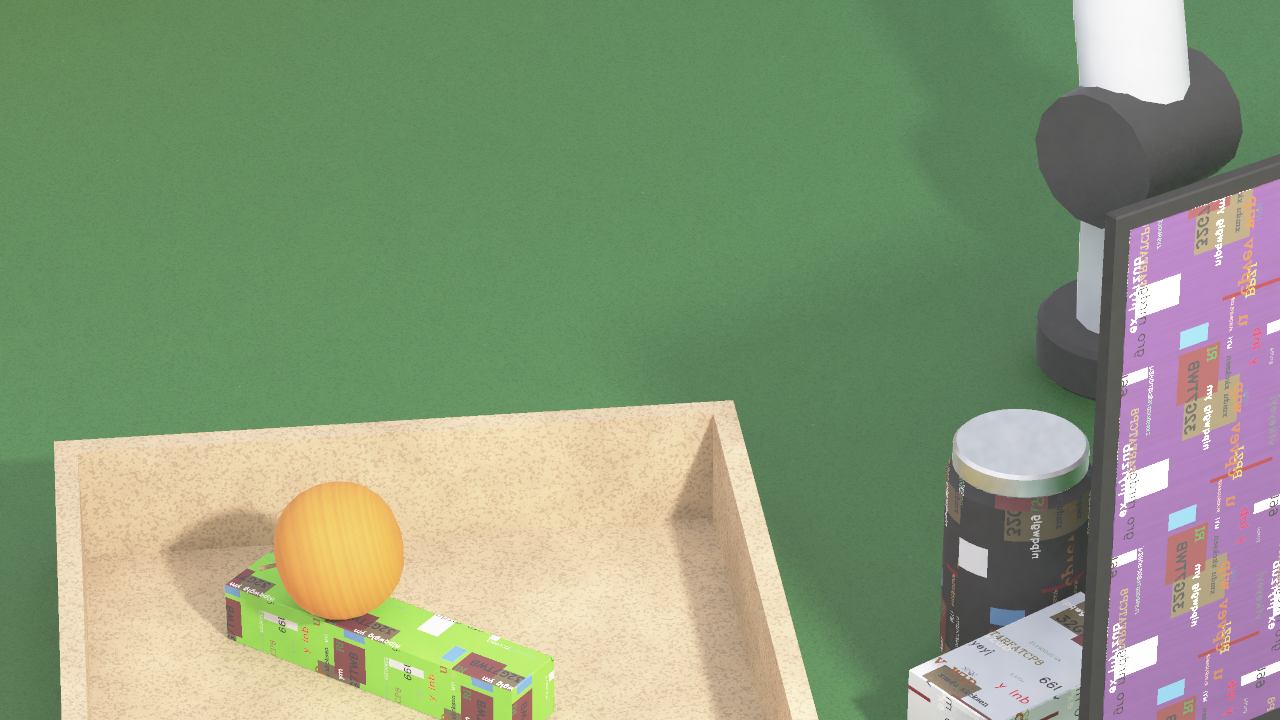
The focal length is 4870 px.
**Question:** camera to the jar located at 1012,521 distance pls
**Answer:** Along the camera's viewing axis, the jar located at 1012,521 is 2.69 m out.

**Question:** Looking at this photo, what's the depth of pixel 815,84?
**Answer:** Pixel 815,84 is at a depth of 3.41 m.

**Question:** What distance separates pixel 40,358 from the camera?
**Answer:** The camera sees pixel 40,358 at a depth of 3.08 m.

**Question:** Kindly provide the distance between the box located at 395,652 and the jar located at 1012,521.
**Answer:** The real-world distance between the box located at 395,652 and the jar located at 1012,521 is approximately 0.35 m.

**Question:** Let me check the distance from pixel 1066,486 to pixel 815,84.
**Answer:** The 3D distance between pixel 1066,486 and pixel 815,84 comes to 0.77 m.

